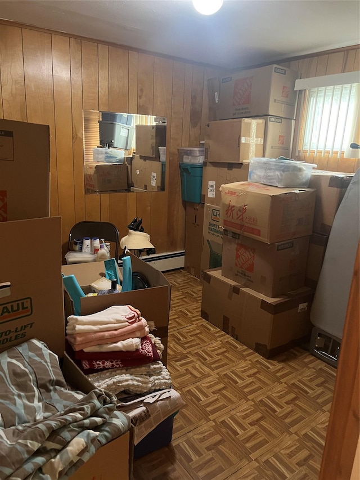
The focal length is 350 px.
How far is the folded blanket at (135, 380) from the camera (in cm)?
136.4
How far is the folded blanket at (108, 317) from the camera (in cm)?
142.5
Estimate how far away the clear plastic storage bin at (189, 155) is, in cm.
355.5
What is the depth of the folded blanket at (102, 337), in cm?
136.6
